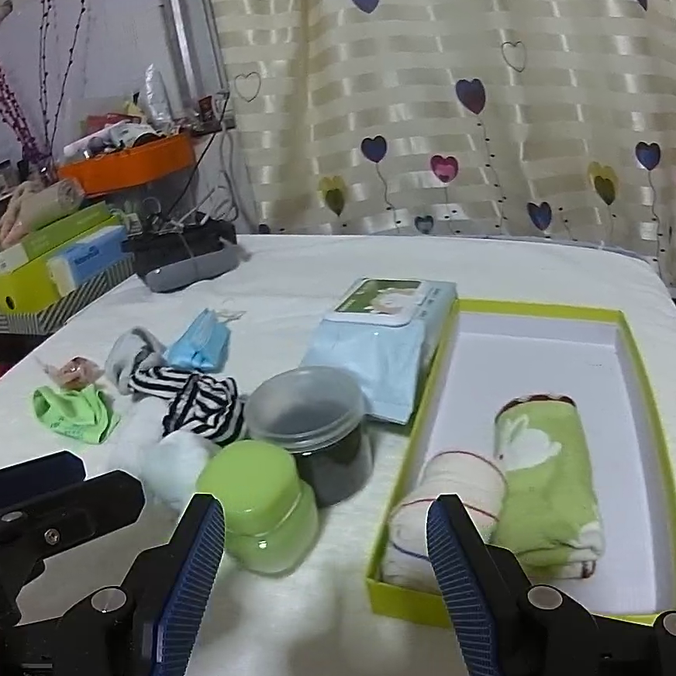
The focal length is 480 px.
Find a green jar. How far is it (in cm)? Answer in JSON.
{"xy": [259, 510], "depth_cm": 21.6}
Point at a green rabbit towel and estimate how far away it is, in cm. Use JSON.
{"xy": [546, 479], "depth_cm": 22.6}
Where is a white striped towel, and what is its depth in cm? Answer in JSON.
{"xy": [453, 471], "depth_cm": 22.5}
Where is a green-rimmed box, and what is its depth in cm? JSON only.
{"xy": [646, 409], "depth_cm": 26.2}
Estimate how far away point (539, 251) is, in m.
0.55
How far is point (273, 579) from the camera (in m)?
0.24
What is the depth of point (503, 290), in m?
0.48
